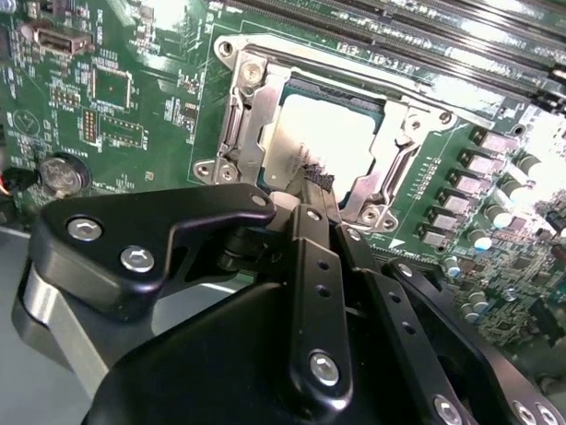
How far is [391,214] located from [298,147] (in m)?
0.059

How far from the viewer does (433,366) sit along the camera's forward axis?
75mm

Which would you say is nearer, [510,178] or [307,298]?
[307,298]

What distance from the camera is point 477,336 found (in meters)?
0.101

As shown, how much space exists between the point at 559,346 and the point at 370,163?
13.8 cm

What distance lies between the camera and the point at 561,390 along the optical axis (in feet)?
0.592

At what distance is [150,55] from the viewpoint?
0.148 metres

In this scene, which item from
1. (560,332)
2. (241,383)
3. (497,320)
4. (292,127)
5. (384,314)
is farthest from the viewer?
(497,320)

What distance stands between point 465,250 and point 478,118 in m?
0.070

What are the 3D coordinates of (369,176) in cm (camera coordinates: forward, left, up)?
(16.2, -3.8, 1.6)

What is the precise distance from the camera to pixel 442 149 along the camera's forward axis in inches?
6.27

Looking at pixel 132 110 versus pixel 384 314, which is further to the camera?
pixel 132 110

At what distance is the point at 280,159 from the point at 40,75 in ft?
0.361

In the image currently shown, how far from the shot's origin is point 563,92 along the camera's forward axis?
0.135 metres

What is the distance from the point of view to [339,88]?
146mm

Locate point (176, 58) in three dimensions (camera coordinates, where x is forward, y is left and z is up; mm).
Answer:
(148, 43, 63)

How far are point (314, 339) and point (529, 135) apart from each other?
0.467 ft

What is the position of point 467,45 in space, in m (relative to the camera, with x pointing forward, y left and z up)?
(0.135, -0.069, 0.062)

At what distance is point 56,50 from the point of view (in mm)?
137

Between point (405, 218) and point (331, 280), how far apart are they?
104 millimetres

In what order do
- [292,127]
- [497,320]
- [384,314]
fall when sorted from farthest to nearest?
[497,320] > [292,127] > [384,314]

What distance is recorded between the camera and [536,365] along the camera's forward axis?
205mm

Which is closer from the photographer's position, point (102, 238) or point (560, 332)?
point (102, 238)
